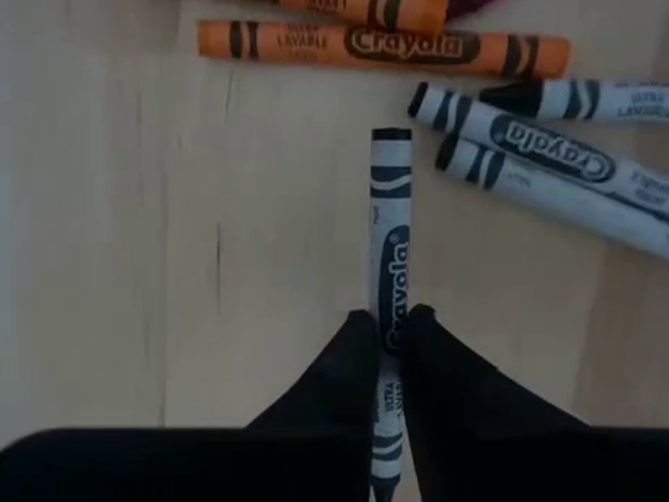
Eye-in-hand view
Checking: how far is the surface at (279, 186) from my camera right now? In inches, please. Reply in plain English.
It's about 4.7 in away.

Has the surface at (592, 357) got more than 9.7 in of space between it and the camera? (Y/N)
N

In this picture, how far from the camera is the surface at (547, 166)? In inches, please. Reply in plain English.
Looks like 4.2 in.

depth from camera for the surface at (358, 47)
In inches, please. Reply in plain English.
The camera is 4.1 in from the surface at (358, 47).

What's the distance to the surface at (354, 182) from the camera position? In inches, please. Reply in plain English.
It's about 4.6 in away.

